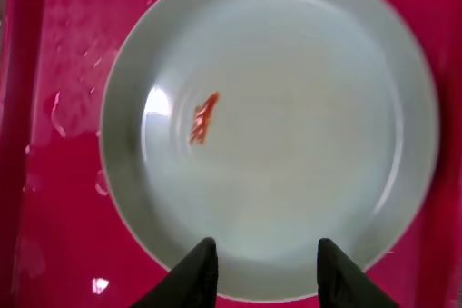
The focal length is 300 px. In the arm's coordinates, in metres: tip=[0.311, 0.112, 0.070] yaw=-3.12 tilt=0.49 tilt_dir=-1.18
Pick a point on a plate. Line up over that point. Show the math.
Plate: at (270, 125)
Where the gripper would land: (292, 208)
Error right in the image ≈ -0.013 m
Error up in the image ≈ 0.047 m
Image right, in the arm's axes = (cos(yaw), sin(yaw)) = (cos(-3.12), sin(-3.12)) = (-1.000, -0.022)
Image up, in the arm's axes = (-sin(yaw), cos(yaw)) = (0.022, -1.000)
Move = error right · image right + error up · image up = -0.013 · (-1.000, -0.022) + 0.047 · (0.022, -1.000) = (0.014, -0.047) m
Goal = tip + move = (0.311, 0.112) + (0.014, -0.047) = (0.325, 0.065) m
Length of the move = √(0.014² + (-0.047)²) = 0.049 m
Lined up before the move (within 0.02 m)? 0.049 ≥ 0.02, so no
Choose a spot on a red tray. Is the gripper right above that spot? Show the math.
Red tray: at (34, 163)
Where the gripper would land: (292, 208)
Error right in the image ≈ -0.193 m
Error up in the image ≈ 0.022 m
Image right, in the arm's axes = (cos(yaw), sin(yaw)) = (cos(-3.12), sin(-3.12)) = (-1.000, -0.022)
Image up, in the arm's axes = (-sin(yaw), cos(yaw)) = (0.022, -1.000)
Move = error right · image right + error up · image up = -0.193 · (-1.000, -0.022) + 0.022 · (0.022, -1.000) = (0.193, -0.018) m
Goal = tip + move = (0.311, 0.112) + (0.193, -0.018) = (0.504, 0.094) m
Length of the move = √(0.193² + (-0.018)²) = 0.194 m
Lined up (within 0.02 m)? 0.194 ≥ 0.02, so no
